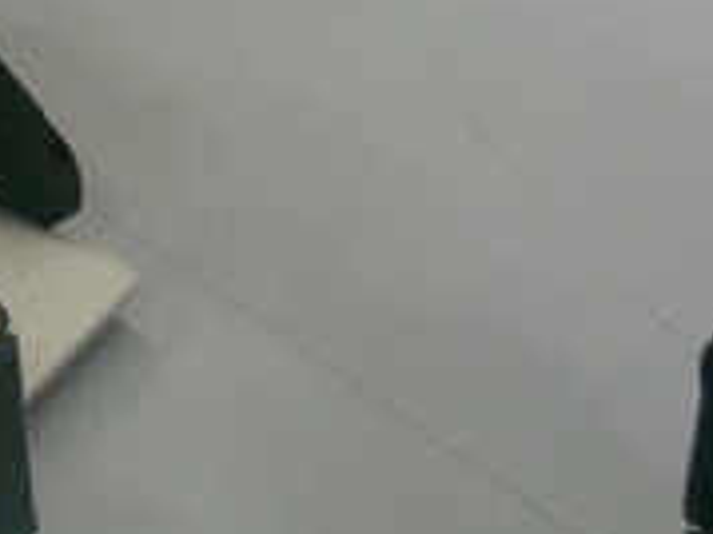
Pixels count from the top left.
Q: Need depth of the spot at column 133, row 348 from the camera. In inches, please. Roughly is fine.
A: 7 inches
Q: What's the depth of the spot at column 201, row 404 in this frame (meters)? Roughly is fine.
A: 0.16 meters
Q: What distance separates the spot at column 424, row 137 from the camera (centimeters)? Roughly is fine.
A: 22 centimeters
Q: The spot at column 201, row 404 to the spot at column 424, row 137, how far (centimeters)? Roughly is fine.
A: 10 centimeters
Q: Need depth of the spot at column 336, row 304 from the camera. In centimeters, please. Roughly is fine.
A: 18 centimeters
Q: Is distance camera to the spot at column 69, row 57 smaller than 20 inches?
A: yes
